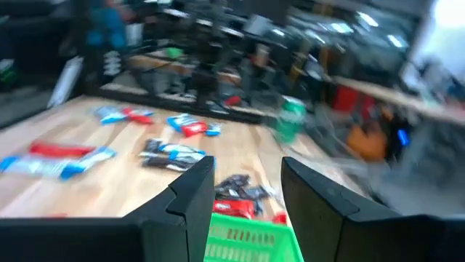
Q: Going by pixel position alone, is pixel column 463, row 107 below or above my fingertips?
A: above
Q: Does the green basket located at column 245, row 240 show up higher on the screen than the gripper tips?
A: no
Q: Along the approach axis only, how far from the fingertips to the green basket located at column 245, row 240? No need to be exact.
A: 0.11 m
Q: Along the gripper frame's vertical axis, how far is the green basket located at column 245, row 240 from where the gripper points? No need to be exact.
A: down by 0.15 m
